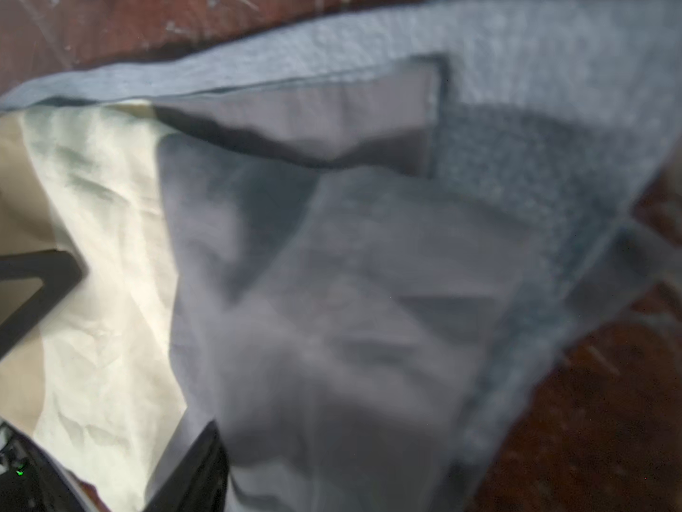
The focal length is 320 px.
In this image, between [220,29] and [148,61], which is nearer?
[220,29]

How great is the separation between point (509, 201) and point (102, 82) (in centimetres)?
16.9

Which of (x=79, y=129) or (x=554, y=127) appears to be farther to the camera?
(x=79, y=129)

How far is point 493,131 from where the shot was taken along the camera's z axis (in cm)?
6.9

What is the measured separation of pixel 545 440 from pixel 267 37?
0.12 meters

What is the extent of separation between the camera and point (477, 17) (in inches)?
2.65

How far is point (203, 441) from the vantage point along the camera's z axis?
0.08 metres

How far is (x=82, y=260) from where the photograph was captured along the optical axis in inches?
5.23

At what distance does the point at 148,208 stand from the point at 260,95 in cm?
5.5

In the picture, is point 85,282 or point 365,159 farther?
point 85,282

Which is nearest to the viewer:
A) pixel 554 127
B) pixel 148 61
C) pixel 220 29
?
pixel 554 127

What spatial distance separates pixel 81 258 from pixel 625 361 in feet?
0.61

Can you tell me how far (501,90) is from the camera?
67 millimetres

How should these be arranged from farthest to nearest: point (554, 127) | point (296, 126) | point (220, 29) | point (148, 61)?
point (148, 61)
point (220, 29)
point (296, 126)
point (554, 127)

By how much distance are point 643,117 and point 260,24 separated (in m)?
0.10

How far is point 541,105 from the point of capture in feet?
0.21

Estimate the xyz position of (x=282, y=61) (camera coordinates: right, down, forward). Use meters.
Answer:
(-0.017, -0.053, 0.092)

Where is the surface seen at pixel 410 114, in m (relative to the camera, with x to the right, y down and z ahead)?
(0.015, -0.029, 0.072)

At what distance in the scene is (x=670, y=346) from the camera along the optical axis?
0.230 ft

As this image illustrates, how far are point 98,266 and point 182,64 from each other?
0.284 ft

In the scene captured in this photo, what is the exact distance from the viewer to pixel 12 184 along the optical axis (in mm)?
142

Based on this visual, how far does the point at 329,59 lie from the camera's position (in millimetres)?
84

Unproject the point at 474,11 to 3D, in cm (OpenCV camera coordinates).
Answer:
(2.6, -4.6, 6.8)
